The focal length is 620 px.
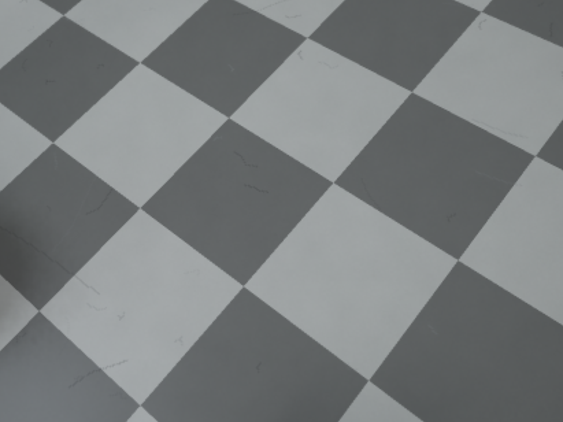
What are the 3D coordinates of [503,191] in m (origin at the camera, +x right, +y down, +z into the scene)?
(0.087, -0.008, 0.251)

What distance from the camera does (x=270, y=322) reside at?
0.231m

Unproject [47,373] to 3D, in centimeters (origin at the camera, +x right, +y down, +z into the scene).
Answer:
(-8.8, 6.1, 22.7)

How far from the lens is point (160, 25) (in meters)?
0.309

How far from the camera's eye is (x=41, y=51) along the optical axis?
12.07 inches

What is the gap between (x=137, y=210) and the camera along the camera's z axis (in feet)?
0.848

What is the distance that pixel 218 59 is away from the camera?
295 mm

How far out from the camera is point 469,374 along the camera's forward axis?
218 mm

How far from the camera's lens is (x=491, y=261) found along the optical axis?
23.8cm

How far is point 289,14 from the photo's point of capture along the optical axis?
30.6 centimetres

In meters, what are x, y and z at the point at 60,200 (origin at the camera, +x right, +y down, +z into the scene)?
(-0.095, -0.004, 0.263)

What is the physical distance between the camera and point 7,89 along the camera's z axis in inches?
11.65
